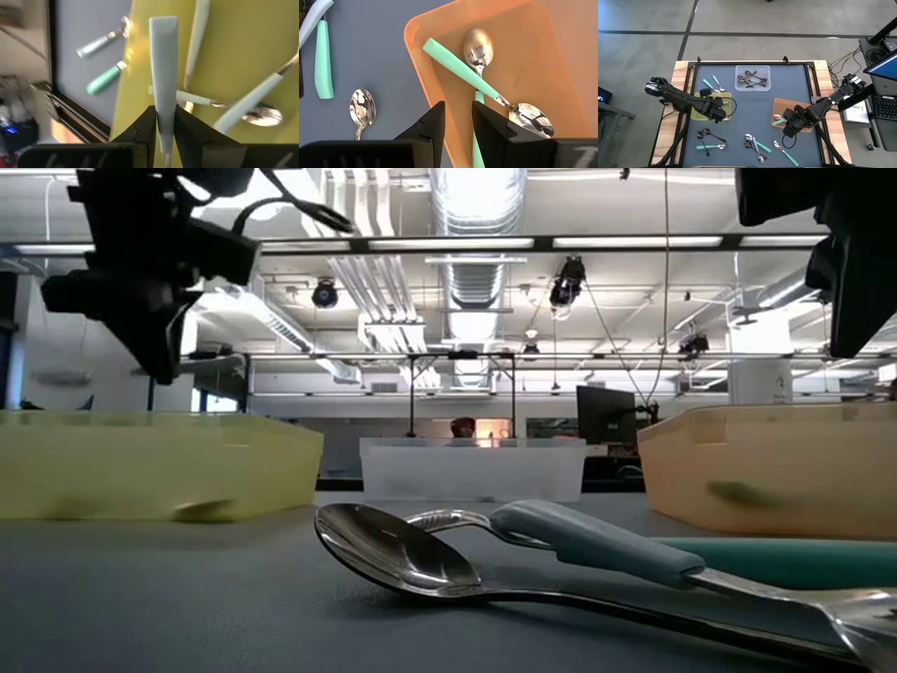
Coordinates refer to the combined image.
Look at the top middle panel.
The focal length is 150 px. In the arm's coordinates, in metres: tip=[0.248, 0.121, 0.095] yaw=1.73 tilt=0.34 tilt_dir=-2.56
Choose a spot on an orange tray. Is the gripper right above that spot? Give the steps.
Orange tray: at (560, 60)
Going straight down, the gripper lands at: (466, 94)
Gap right in the image ~ 0.124 m
Gap up in the image ~ 0.045 m
Image right, in the arm's axes = (cos(yaw), sin(yaw)) = (cos(1.73), sin(1.73)) = (-0.159, 0.987)
Image up, in the arm's axes = (-sin(yaw), cos(yaw)) = (-0.987, -0.159)
Move = gap right * image right + gap up * image up = 0.124 * (-0.159, 0.987) + 0.045 * (-0.987, -0.159) = (-0.064, 0.115) m
New position = tip + move = (0.248, 0.121) + (-0.064, 0.115) = (0.184, 0.236) m
Distance to move = sqrt((-0.064)**2 + 0.115**2) = 0.132 m
Lined up (within 0.02 m)? 0.132 >= 0.02, so no
